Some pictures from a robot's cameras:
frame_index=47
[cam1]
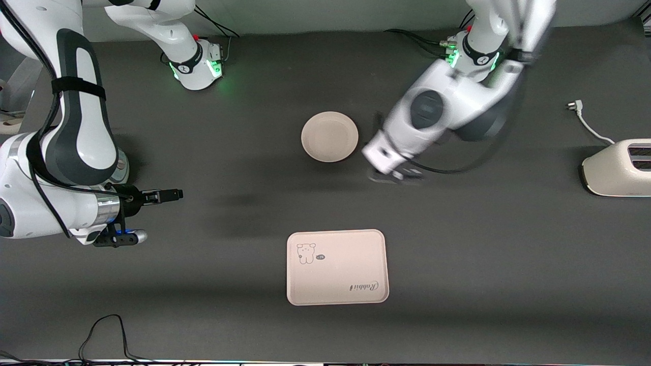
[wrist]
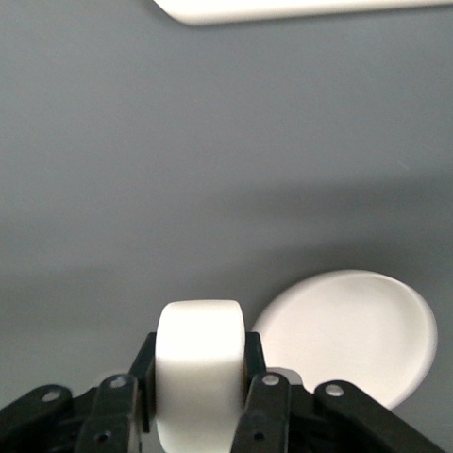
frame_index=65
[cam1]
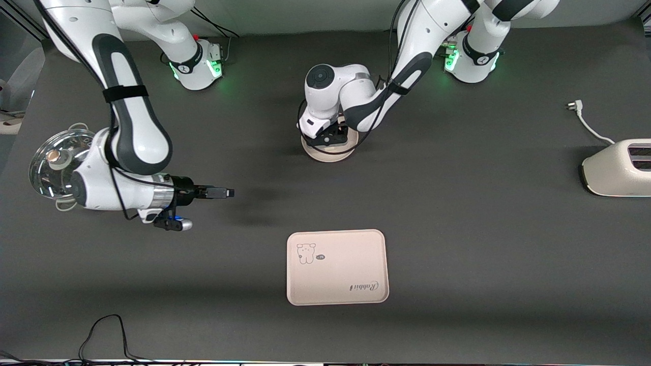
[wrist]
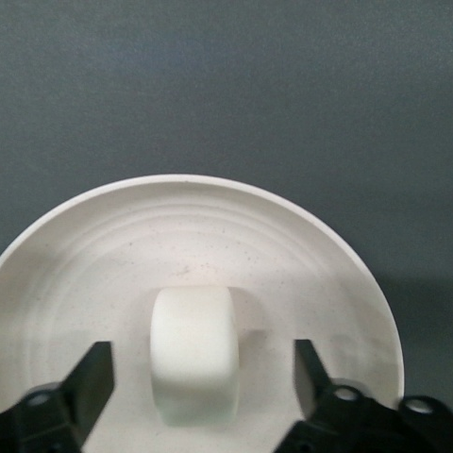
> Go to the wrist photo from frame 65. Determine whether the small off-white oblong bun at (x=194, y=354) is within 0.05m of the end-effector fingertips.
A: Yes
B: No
A: Yes
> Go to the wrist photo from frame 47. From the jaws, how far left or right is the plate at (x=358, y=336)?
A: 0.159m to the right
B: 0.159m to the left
A: 0.159m to the right
